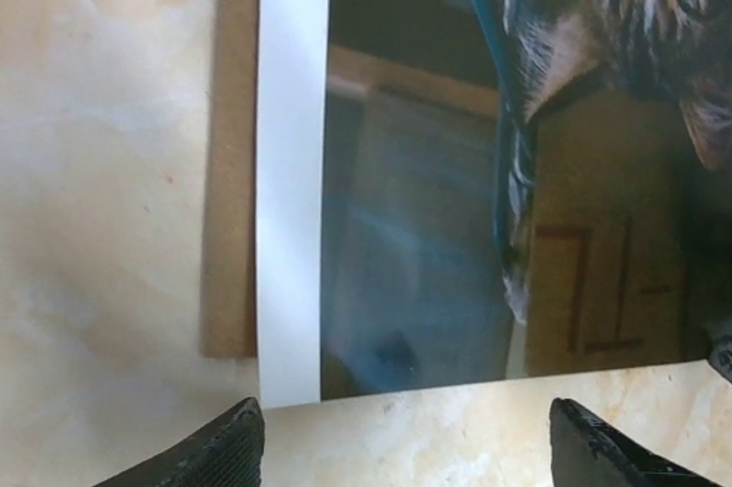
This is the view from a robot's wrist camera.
<question>Is the fingertip distance to the brown cardboard strip shorter than 12 cm?
Options: No | Yes</question>
<answer>Yes</answer>
